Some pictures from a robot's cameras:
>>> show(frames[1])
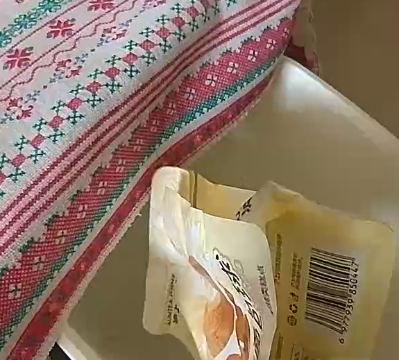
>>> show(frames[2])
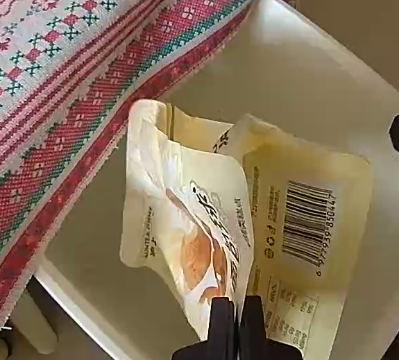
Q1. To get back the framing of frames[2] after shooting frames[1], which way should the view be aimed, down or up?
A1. down

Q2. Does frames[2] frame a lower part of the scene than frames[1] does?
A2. yes

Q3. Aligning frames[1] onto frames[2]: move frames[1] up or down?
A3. up

